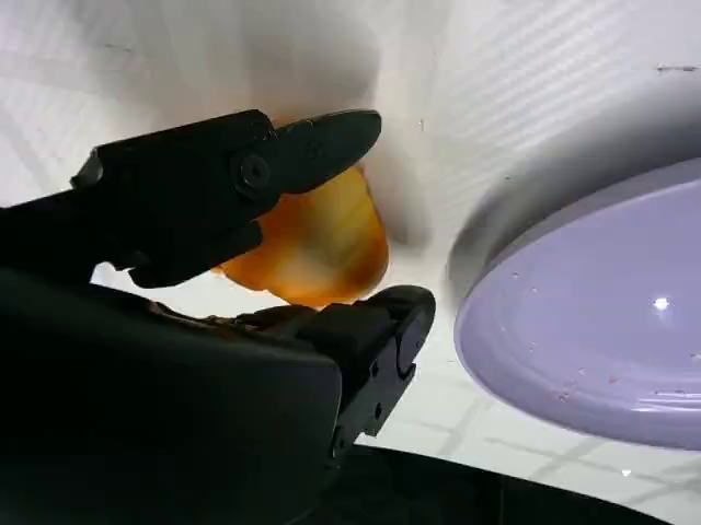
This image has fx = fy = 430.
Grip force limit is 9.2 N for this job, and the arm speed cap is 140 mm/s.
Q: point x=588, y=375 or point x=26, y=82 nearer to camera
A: point x=26, y=82
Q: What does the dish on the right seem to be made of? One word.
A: Plastic
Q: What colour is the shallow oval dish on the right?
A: The dish is light purple.
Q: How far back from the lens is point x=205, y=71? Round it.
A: approximately 15 cm
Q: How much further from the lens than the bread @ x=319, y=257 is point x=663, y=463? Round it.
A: approximately 16 cm
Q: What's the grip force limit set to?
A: 9.2 N
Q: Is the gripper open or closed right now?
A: Open, jaws apart
